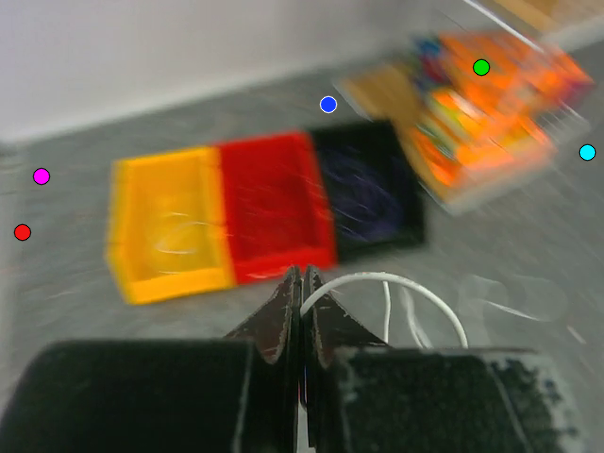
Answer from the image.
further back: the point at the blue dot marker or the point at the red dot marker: point at the blue dot marker
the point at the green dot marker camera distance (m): 0.438
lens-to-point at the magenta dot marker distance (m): 0.562
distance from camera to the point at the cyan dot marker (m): 0.557
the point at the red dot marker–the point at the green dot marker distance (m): 0.643
